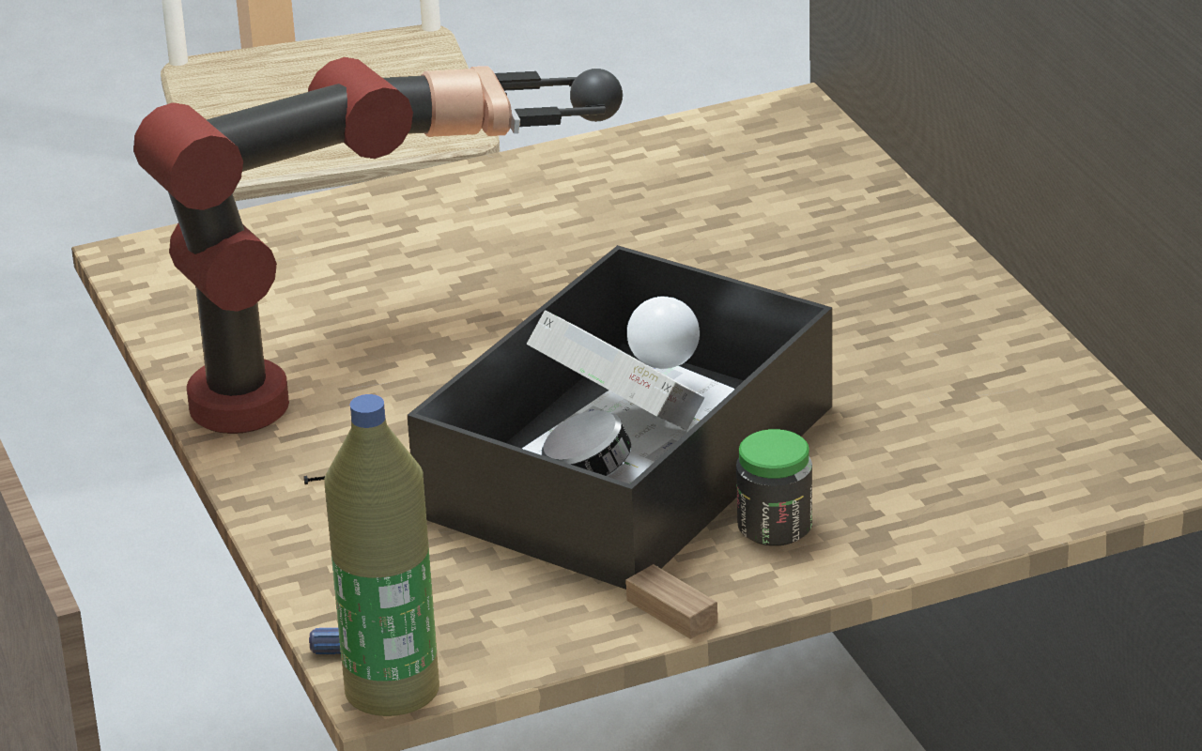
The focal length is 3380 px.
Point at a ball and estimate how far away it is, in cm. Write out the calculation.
Pixel: (596, 93)
Opposite edges: (570, 95), (622, 95)
Apparent size = 622 - 570 = 52 px
True size ≈ 5.5 cm
Depth = focal length × true size / apparent size = 3380 × 5.5 / 52 = 357.5 cm
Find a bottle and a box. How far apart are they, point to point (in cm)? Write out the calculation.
Bottle: at (381, 567), depth ≈ 299.6 cm
Box: at (615, 371), depth ≈ 333.4 cm
Offset across the image ≈ 27.2 cm
Depth offset = 333.4 - 299.6 = 33.8 cm
Total distance = √(offset across the image² + depth offset²) = √(27.2² + 33.8²) = 43.4 cm
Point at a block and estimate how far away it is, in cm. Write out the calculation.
Pixel: (671, 601)
Opposite edges: (631, 577), (712, 626)
Apparent size = √((712 - 631)² + (626 - 577)²) = 95 px
True size ≈ 9.3 cm
Depth = focal length × true size / apparent size = 3380 × 9.3 / 95 = 330.9 cm
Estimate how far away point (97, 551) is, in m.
4.728
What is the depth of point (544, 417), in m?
3.497
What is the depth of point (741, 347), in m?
3.522
